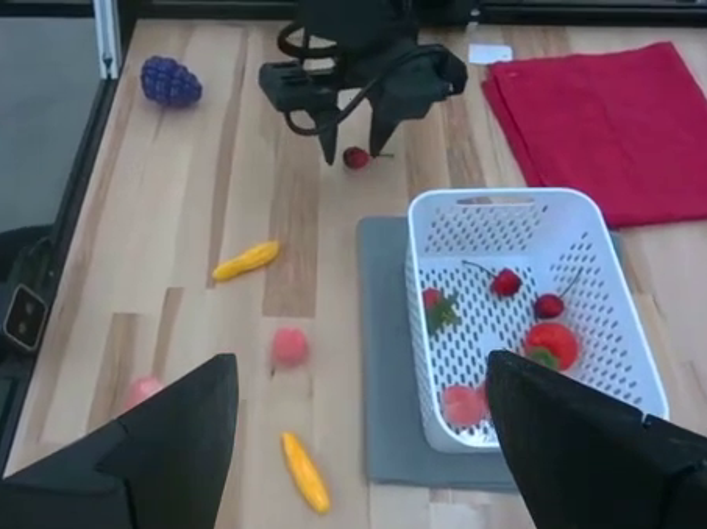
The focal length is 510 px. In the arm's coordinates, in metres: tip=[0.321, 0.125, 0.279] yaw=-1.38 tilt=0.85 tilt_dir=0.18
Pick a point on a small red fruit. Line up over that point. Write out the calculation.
Small red fruit: at (506, 283)
Where the gripper would land: (325, 498)
Gap right in the picture ≈ 0.156 m
Gap up in the picture ≈ 0.169 m
Picture right, in the arm's axes = (cos(yaw), sin(yaw)) = (cos(-1.38), sin(-1.38)) = (0.190, -0.982)
Picture up, in the arm's axes = (-sin(yaw), cos(yaw)) = (0.982, 0.190)
Move = gap right * picture right + gap up * picture up = 0.156 * (0.190, -0.982) + 0.169 * (0.982, 0.190) = (0.196, -0.121) m
Goal = tip + move = (0.321, 0.125) + (0.196, -0.121) = (0.517, 0.004) m
Length of the move = sqrt(0.196^2 + (-0.121)^2) = 0.230 m
Lined up to begin with (within 0.02 m)? 0.230 >= 0.02, so no
